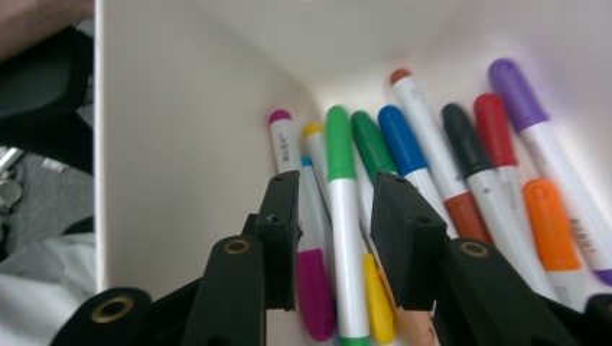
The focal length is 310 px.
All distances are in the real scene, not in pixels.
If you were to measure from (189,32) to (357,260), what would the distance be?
131 millimetres

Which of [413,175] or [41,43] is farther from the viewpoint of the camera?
[41,43]

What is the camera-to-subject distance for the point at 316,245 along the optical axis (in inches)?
7.07

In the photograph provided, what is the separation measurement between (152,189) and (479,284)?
3.11 inches

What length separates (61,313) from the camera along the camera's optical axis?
0.914ft

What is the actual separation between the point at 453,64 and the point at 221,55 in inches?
5.54

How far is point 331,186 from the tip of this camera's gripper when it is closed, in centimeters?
6.3

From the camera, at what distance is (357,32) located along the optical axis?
170 millimetres

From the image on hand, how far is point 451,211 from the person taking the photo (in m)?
0.170

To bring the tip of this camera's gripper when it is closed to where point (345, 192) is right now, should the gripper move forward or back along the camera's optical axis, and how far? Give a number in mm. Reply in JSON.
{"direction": "forward", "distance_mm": 61}

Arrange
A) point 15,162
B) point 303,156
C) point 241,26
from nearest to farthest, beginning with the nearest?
point 241,26, point 303,156, point 15,162

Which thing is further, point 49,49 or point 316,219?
point 49,49

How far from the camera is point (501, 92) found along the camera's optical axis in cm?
18.1

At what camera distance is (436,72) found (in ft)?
0.643

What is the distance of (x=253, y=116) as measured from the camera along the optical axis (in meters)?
0.162

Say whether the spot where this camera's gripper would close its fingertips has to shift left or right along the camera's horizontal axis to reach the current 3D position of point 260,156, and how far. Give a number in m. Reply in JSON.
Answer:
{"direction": "left", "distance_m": 0.032}

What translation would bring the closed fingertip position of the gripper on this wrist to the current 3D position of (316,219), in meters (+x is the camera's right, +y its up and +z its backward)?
(-0.002, -0.021, -0.071)

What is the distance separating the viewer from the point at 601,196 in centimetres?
16.3

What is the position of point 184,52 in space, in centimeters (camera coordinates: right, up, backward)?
(-4.4, 4.4, -11.4)

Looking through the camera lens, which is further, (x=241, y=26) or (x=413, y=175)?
(x=413, y=175)

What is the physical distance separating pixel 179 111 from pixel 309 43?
94 mm

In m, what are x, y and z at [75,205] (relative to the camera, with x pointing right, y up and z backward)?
(-0.792, -0.112, -1.072)

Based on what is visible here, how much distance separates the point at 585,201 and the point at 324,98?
0.505 ft

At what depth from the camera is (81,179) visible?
43.10 inches

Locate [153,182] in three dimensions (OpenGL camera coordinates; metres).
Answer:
(-0.041, -0.003, -0.085)

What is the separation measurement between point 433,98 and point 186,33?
14.9cm

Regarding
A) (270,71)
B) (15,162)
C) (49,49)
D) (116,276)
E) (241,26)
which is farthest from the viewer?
(15,162)
